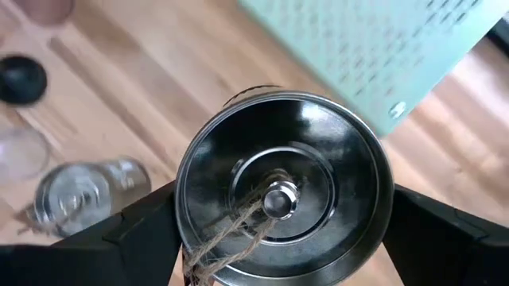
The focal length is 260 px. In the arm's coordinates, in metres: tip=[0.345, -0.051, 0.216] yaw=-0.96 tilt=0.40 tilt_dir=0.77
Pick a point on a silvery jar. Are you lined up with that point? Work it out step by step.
Silvery jar: at (282, 187)
Spot straight below the gripper: (284, 187)
Error right in the image ≈ -0.001 m
Error up in the image ≈ 0.004 m
Image right, in the arm's axes = (cos(yaw), sin(yaw)) = (cos(-0.96), sin(-0.96)) = (0.574, -0.819)
Image up, in the arm's axes = (-sin(yaw), cos(yaw)) = (0.819, 0.574)
Move = error right × image right + error up × image up = -0.001 × (0.574, -0.819) + 0.004 × (0.819, 0.574) = (0.003, 0.003) m
Target = tip + move = (0.345, -0.051) + (0.003, 0.003) = (0.348, -0.048) m
Distance to move = √(0.003² + 0.003²) = 0.004 m
Lined up (within 0.02 m)? 0.004 < 0.02, so yes
